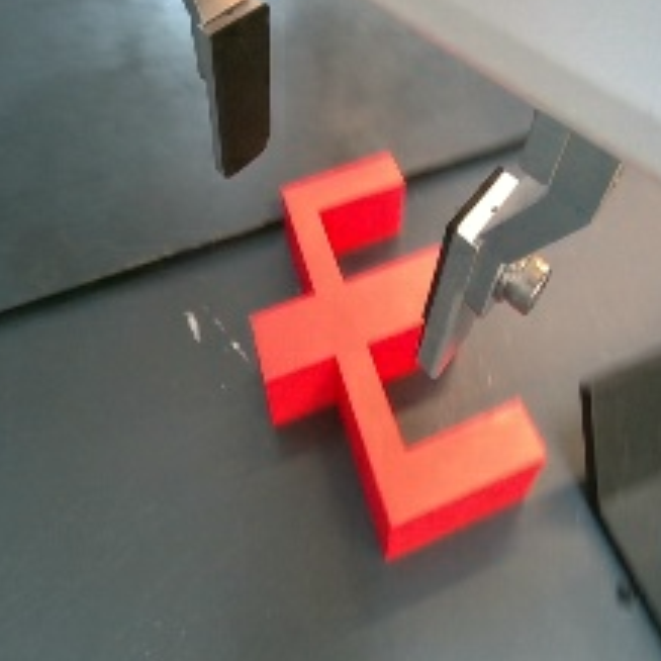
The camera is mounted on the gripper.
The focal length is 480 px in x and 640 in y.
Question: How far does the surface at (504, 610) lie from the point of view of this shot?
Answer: About 0.19 metres.

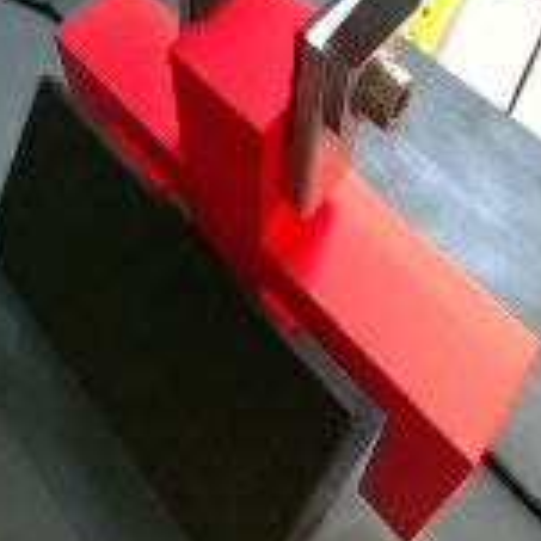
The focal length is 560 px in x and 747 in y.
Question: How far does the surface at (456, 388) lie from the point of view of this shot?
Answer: About 0.13 metres.

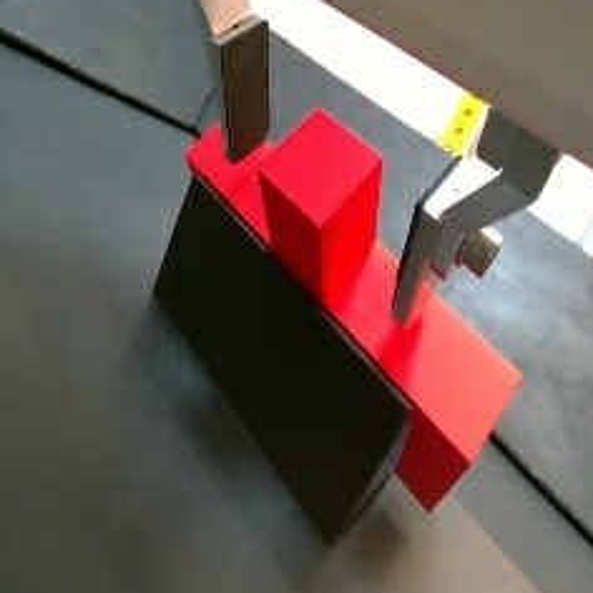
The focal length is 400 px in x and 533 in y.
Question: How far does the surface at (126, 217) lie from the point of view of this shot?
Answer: About 0.23 metres.

